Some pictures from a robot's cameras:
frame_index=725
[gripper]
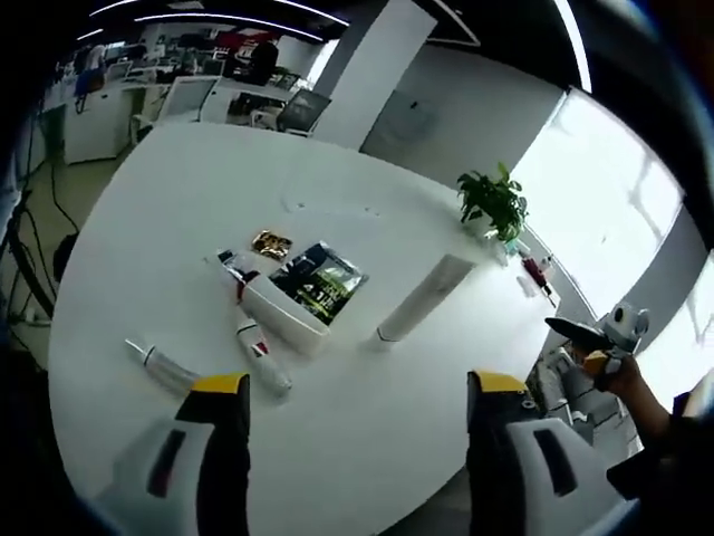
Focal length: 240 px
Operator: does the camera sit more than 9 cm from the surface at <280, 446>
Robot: yep
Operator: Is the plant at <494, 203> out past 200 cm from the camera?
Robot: nope
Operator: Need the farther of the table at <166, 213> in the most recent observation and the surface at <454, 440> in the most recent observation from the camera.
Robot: the table at <166, 213> in the most recent observation
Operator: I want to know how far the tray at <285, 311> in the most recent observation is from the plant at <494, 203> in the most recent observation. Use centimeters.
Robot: about 94 cm
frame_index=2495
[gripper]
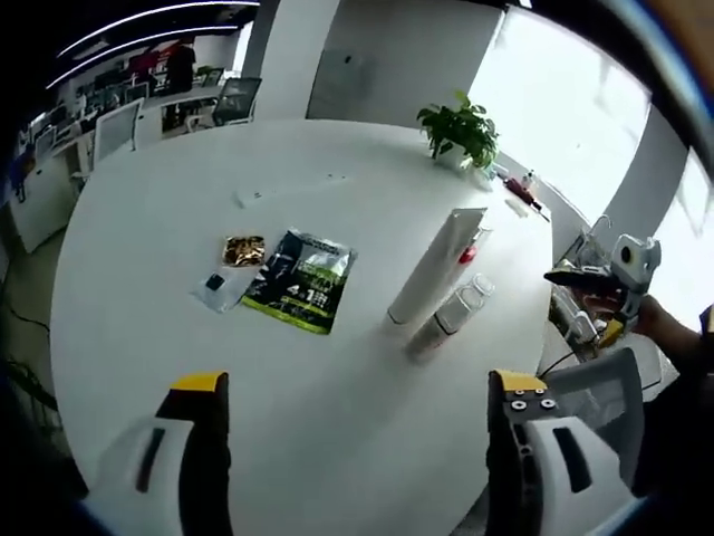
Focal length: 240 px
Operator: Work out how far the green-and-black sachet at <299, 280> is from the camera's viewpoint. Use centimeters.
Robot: about 31 cm
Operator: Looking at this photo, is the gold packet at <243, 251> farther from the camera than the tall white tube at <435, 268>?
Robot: yep
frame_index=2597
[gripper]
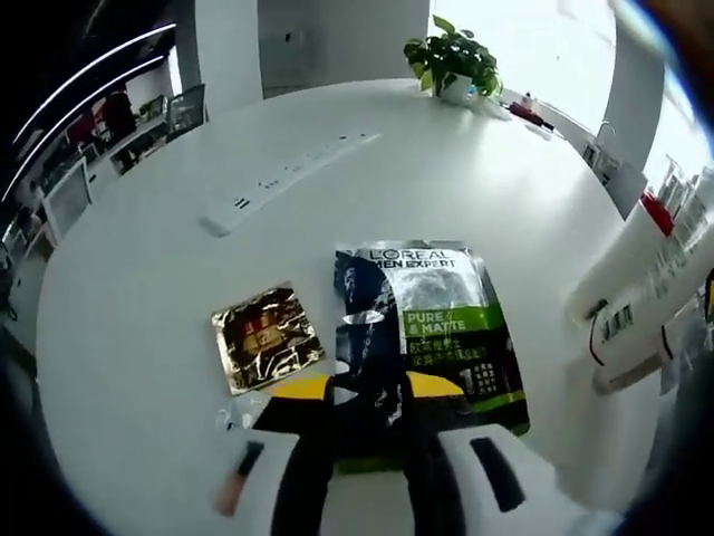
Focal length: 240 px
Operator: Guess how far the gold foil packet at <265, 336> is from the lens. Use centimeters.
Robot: about 13 cm
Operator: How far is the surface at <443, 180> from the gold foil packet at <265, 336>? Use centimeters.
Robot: about 25 cm
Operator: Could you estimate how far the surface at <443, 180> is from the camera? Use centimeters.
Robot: about 26 cm
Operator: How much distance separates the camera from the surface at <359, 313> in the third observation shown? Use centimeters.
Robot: about 14 cm
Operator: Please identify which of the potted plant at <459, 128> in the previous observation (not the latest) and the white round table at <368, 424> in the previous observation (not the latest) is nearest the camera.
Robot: the white round table
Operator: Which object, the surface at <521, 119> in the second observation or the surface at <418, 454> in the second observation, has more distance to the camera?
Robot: the surface at <521, 119> in the second observation
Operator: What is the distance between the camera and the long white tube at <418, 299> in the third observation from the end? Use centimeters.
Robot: about 26 cm
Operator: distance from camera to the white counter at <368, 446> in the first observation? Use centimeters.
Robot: about 22 cm
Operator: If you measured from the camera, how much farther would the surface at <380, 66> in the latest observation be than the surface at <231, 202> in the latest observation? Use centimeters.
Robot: about 153 cm
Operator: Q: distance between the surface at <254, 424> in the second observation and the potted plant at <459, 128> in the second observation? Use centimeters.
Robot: about 105 cm
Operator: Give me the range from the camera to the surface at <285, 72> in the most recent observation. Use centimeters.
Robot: about 213 cm
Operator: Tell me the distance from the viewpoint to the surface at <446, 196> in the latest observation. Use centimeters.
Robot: about 23 cm
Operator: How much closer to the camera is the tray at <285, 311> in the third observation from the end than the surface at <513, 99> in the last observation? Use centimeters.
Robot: 109 cm
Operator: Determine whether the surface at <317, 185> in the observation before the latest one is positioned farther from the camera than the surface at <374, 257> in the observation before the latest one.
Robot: yep
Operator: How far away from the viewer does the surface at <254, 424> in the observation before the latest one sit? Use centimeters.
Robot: about 17 cm
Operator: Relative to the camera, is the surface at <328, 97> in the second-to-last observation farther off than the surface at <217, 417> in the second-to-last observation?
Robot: yep
